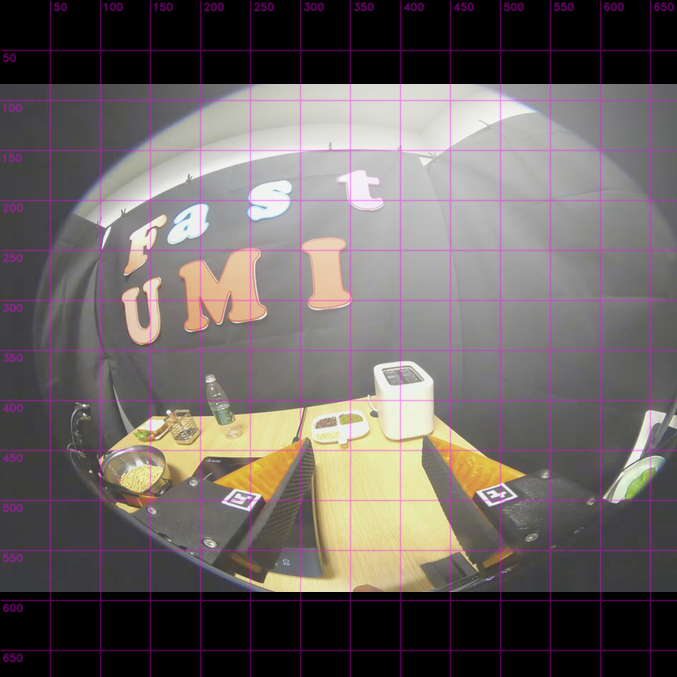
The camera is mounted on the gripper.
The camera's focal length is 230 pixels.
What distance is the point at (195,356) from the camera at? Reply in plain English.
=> The point at (195,356) sits 806 millimeters from the camera.
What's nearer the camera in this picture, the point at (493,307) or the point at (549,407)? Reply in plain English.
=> Of the point at (493,307) and the point at (549,407), the shallower in depth is the point at (549,407).
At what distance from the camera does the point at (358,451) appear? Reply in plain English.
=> The estimated depth of the point at (358,451) from the camera is 458 millimeters.
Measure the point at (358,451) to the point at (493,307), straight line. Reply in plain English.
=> Straight-line distance, the point at (358,451) to the point at (493,307): 734 millimeters.
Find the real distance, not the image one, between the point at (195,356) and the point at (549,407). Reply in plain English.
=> The estimated distance from the point at (549,407) to the point at (195,356) is 1335 millimeters.
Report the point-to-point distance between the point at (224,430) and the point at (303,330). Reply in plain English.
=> The distance separating the point at (224,430) and the point at (303,330) is roughly 491 millimeters.
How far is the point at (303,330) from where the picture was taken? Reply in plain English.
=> Seen from the camera, the point at (303,330) lies at a depth of 842 millimeters.
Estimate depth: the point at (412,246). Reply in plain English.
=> In this image, the depth of the point at (412,246) is roughly 853 millimeters.
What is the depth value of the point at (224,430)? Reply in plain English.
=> By my estimate, the point at (224,430) is 582 millimeters from the camera.
